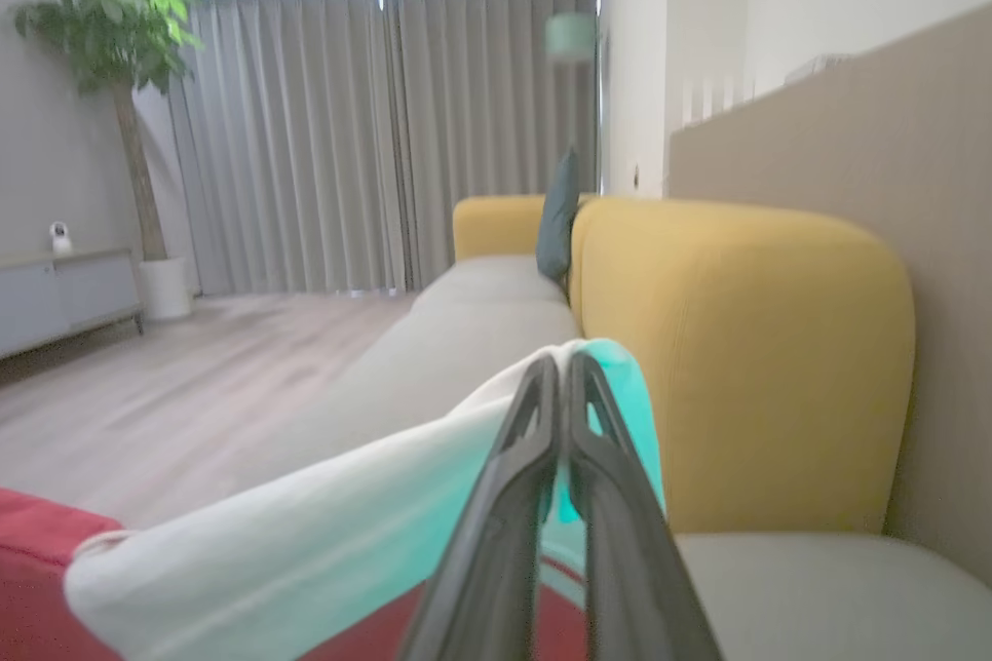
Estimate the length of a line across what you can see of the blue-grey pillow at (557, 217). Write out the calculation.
True size ≈ 48.2 cm
Edge pixels: (550, 277), (566, 153)
Size in pixels = √((566 − 550)² + (277 − 153)²) = 125 px
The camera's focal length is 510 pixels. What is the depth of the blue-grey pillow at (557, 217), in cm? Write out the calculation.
Depth = focal length × true size ÷ size in pixels = 510 × 48.2 ÷ 125 = 196.7 cm
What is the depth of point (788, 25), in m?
1.43
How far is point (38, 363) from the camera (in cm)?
233.3
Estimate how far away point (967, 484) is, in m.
0.53
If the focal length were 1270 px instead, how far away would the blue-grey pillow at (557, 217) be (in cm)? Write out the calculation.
Depth = focal length × true size ÷ size in pixels = 1270 × 48.2 ÷ 125 = 489.7 cm
